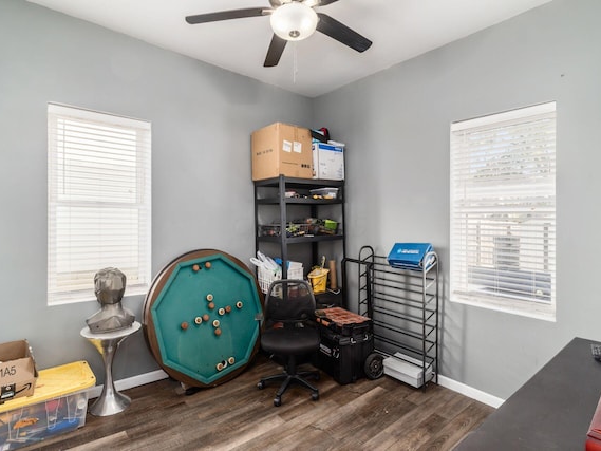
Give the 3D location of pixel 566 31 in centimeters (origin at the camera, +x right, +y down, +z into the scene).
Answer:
(169, -124, 217)

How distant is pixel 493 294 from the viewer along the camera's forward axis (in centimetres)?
258

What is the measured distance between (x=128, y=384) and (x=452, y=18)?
3691 mm

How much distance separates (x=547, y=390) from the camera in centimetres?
119

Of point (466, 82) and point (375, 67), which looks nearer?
point (466, 82)

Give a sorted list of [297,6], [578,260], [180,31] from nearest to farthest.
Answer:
[297,6] < [578,260] < [180,31]

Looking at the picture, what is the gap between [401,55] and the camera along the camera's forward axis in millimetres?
2953

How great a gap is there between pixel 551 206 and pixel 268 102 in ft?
8.70

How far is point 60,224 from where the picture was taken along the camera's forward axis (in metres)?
2.44

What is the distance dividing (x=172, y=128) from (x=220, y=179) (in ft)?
1.96

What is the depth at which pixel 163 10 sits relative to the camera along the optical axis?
7.65 feet

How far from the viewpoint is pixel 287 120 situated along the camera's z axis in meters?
3.75

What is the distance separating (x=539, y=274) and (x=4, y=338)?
11.8 feet

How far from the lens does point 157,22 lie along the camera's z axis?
2.49 metres

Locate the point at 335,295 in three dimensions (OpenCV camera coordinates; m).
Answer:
(0.36, 0.71, 3.48)

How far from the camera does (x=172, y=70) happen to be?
291 cm

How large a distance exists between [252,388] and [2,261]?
1972 mm

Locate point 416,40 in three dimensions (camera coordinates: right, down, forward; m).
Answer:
(0.92, -1.47, 2.71)

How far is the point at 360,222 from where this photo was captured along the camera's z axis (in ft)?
11.4

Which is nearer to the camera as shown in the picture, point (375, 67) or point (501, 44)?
point (501, 44)

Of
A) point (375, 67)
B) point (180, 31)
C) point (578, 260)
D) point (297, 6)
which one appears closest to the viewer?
point (297, 6)

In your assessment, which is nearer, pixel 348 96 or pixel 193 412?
pixel 193 412

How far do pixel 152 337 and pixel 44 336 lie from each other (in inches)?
27.4
